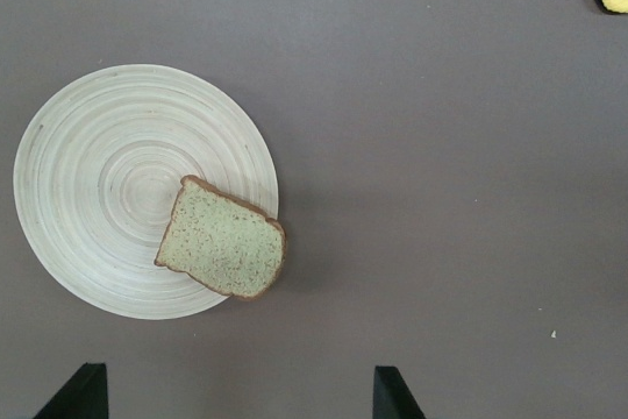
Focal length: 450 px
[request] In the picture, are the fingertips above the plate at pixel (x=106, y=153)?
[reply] no
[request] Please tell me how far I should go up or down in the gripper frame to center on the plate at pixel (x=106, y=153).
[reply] 9.0 cm up
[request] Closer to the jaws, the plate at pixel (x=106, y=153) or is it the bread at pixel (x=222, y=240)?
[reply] bread
